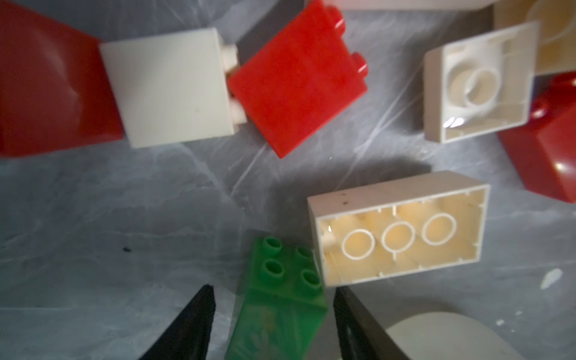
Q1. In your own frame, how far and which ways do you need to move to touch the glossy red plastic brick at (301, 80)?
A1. 0.3 inches right, 3.4 inches up and 0.6 inches forward

